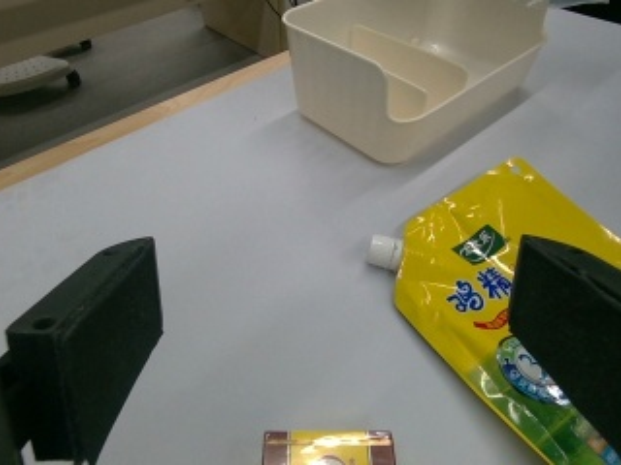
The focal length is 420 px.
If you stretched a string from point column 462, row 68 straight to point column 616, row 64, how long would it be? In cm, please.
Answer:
Estimated: 25.1 centimetres.
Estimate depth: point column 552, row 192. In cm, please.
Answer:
It's 29.9 centimetres away.
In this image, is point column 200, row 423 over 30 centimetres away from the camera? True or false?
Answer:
False.
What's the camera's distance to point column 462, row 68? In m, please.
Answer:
The camera is 0.339 metres from point column 462, row 68.
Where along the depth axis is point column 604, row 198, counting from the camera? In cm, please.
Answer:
About 32.8 centimetres from the camera.
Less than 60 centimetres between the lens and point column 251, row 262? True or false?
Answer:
True.
